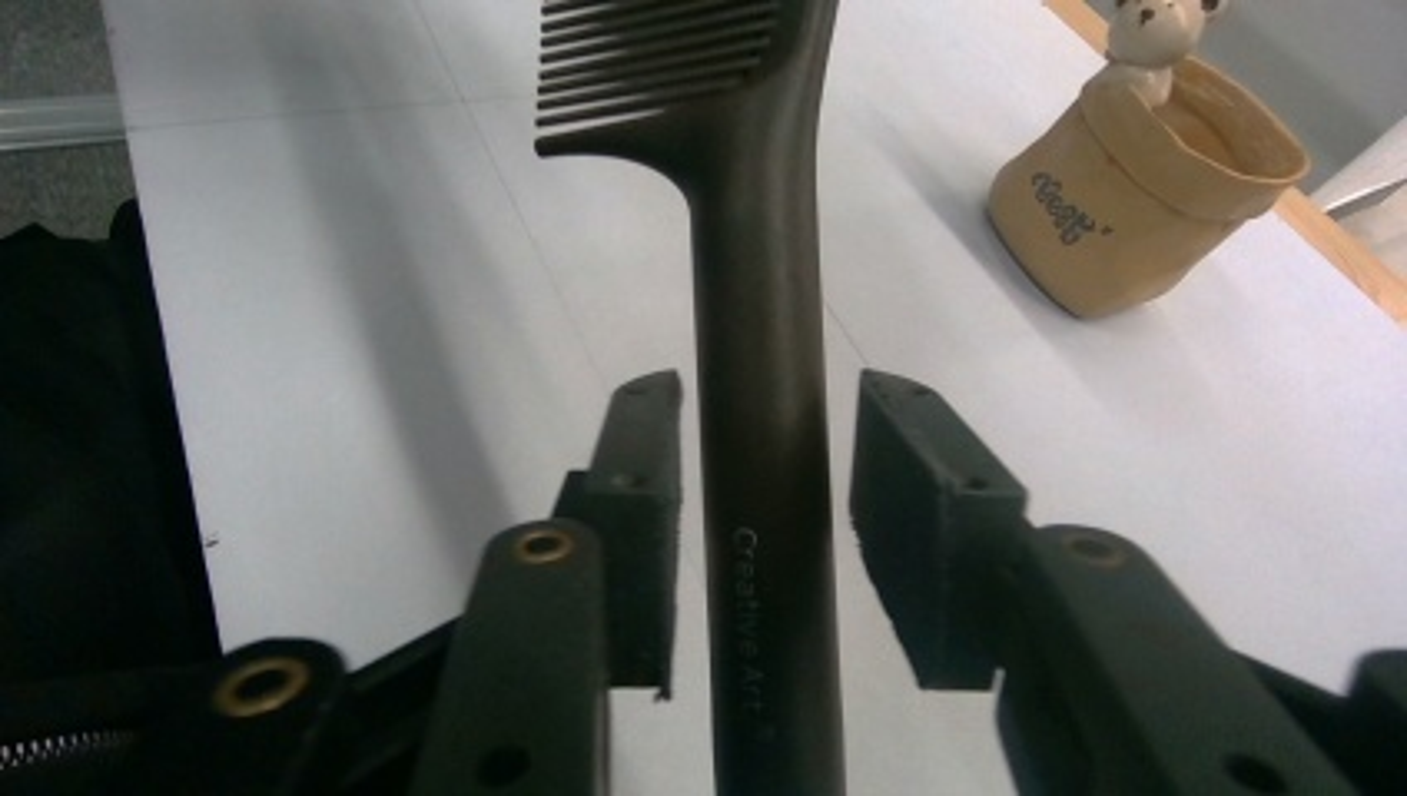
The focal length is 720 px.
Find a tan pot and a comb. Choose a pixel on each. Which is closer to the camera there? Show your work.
Tan pot: pixel (1139, 180), depth ≈ 25.1 cm
Comb: pixel (681, 81), depth ≈ 9.2 cm
Compare the depths: 9.2 < 25.1
Answer: comb
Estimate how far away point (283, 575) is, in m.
0.171
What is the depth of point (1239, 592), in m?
0.240
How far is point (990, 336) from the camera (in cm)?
27.9
